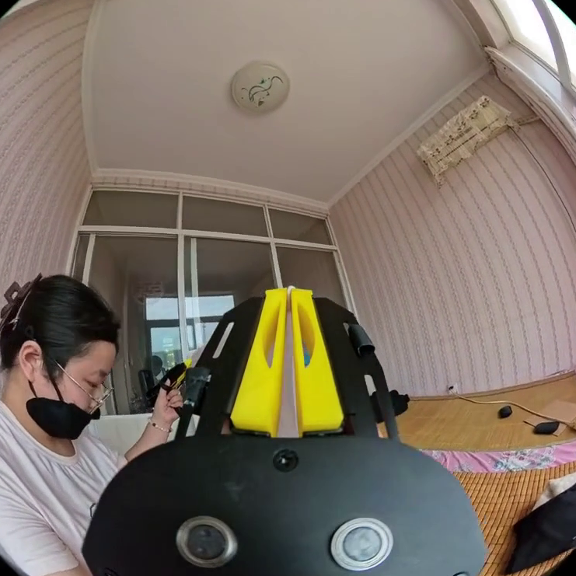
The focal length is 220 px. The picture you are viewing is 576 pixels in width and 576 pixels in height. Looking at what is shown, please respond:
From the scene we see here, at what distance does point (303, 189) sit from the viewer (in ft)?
8.12

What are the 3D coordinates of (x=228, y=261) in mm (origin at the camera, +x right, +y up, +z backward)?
(-574, 256, -2068)

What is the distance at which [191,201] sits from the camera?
2.00m

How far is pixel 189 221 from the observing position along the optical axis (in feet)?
6.38

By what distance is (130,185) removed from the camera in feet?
5.48

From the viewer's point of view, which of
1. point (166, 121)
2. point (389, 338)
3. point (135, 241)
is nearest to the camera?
point (166, 121)

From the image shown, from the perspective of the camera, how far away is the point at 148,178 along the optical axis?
5.755 feet

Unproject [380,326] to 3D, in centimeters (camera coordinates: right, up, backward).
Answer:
(101.0, -41.4, -224.5)

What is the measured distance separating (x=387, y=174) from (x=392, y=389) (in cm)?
232.1

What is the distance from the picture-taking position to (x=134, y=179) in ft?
5.52

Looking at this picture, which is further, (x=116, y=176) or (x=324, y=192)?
(x=324, y=192)

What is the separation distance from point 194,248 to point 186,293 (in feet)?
1.44

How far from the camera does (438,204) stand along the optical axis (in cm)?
165.7

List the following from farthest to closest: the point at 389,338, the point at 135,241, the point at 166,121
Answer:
the point at 389,338, the point at 135,241, the point at 166,121

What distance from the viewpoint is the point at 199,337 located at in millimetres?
1748

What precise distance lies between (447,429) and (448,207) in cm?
178.7

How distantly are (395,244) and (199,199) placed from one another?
207.5 centimetres

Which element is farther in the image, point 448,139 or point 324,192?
point 324,192

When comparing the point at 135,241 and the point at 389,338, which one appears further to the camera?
the point at 389,338

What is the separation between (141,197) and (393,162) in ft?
8.75

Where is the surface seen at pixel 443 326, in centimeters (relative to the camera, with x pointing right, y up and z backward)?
(140.4, -34.1, -167.0)

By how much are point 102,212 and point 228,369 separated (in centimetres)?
241.6

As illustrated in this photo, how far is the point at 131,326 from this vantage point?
1.55 meters
